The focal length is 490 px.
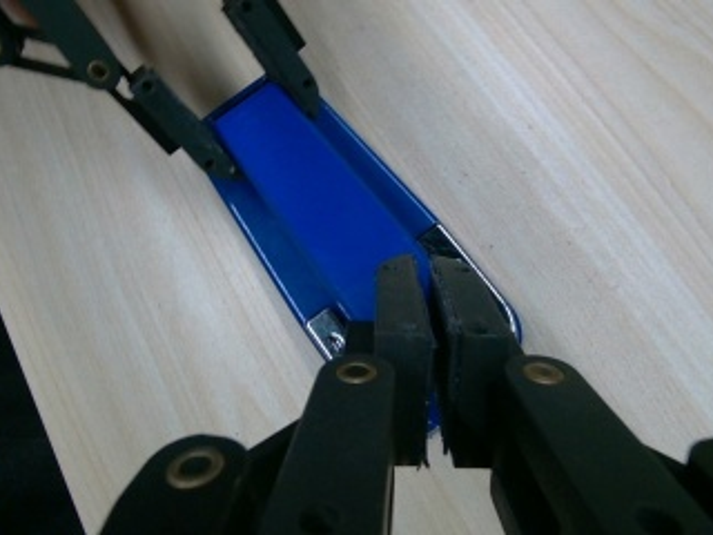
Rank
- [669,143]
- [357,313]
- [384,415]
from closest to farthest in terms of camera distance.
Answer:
[384,415]
[357,313]
[669,143]

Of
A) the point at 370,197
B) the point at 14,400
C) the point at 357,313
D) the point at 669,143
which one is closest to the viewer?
the point at 357,313

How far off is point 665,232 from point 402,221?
0.298 feet

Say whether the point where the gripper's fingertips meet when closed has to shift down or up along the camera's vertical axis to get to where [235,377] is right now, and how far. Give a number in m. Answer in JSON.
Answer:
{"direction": "down", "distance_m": 0.031}

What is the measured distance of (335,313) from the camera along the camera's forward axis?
14.6 centimetres

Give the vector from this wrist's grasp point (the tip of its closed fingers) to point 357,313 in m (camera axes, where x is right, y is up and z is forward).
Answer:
(-0.014, -0.005, 0.008)

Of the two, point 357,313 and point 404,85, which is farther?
point 404,85

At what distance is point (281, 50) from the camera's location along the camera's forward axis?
147 millimetres

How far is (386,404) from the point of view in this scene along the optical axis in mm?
63

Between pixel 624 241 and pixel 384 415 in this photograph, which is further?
pixel 624 241

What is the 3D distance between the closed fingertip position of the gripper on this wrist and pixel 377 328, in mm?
37

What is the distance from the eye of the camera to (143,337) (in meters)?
0.176

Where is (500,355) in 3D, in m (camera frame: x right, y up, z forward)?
(0.023, -0.014, 0.075)

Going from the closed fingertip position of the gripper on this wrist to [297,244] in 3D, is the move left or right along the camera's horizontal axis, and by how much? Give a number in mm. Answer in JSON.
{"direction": "left", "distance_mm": 32}

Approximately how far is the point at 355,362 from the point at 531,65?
155 mm

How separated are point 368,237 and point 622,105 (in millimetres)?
112

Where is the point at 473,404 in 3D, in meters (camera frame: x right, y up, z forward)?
(0.019, -0.022, 0.077)

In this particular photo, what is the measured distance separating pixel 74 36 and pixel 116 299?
0.091m

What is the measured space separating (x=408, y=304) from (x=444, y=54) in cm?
13.7

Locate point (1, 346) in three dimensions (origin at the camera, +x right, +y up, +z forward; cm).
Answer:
(-14.4, -3.2, 20.2)

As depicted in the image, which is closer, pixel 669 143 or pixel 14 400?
pixel 669 143

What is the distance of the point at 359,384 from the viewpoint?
0.068 m

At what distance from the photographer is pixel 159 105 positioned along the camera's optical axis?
0.455 feet

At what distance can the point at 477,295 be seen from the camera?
8.7 cm

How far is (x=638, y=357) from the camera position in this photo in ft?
0.500

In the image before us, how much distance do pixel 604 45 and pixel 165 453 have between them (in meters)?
0.198

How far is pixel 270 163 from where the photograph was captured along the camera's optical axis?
5.97 inches
